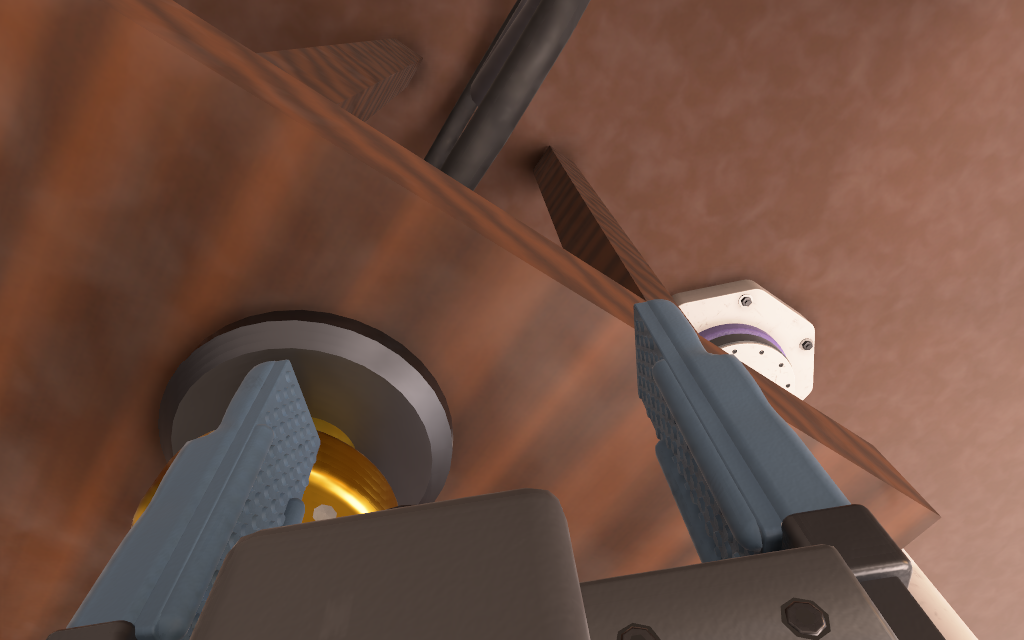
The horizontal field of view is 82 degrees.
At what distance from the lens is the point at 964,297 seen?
3.778ft

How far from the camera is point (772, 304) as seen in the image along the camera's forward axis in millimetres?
1084

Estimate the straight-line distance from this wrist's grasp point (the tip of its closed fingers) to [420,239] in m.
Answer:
0.056

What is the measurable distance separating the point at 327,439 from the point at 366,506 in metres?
0.022

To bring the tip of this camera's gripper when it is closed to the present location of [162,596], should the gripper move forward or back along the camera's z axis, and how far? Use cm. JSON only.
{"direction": "back", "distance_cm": 6.7}

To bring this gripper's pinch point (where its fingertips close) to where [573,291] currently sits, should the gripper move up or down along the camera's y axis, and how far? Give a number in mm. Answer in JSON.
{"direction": "up", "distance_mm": 24}

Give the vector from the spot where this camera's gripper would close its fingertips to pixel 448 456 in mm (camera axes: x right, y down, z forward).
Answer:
(-12, 36, 62)

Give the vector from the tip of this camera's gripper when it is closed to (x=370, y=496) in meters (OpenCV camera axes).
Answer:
(-0.029, 0.035, 0.009)

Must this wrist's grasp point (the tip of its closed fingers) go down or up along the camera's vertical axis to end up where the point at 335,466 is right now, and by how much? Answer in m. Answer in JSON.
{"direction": "down", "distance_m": 0.026}

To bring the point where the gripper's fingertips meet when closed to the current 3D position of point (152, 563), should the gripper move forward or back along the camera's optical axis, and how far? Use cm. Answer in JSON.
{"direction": "back", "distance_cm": 6.3}

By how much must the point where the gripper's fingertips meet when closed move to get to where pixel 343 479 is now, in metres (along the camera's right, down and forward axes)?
(-0.035, 0.029, 0.004)

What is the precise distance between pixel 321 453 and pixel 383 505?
0.024 metres

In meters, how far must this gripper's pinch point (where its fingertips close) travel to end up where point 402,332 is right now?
0.056

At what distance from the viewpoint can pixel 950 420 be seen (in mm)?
1285

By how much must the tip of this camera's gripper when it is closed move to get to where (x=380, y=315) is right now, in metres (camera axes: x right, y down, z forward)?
(-0.034, -0.016, 0.045)

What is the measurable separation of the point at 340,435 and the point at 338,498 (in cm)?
4.7

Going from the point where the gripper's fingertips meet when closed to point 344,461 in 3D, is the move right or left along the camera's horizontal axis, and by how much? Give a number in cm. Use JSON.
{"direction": "left", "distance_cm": 3.6}

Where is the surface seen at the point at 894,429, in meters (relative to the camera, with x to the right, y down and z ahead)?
(0.834, 0.239, 1.288)

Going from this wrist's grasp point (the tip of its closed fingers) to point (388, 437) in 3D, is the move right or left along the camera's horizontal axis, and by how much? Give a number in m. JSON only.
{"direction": "left", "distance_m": 0.032}

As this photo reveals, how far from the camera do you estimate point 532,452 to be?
0.232 m
